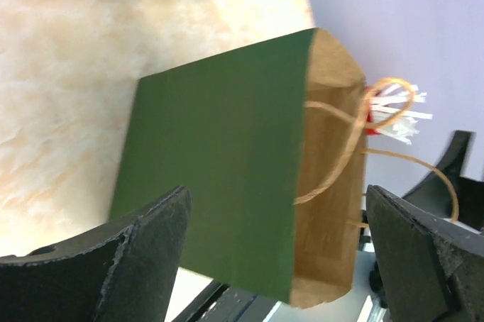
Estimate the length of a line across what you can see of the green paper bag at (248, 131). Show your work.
Real size: about 19.4 cm
Endpoints: (225, 282), (263, 42)
Apparent size = sqrt((263 - 225)^2 + (282 - 42)^2) = 243 px
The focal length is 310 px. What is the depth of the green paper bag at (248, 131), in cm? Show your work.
Distance = focal length * real size / apparent size = 310 * 19.4 / 243 = 24.7 cm
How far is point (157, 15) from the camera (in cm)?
43.0
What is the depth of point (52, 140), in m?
0.33
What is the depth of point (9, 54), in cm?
30.5
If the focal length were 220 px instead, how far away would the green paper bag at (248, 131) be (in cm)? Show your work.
Distance = focal length * real size / apparent size = 220 * 19.4 / 243 = 17.6 cm
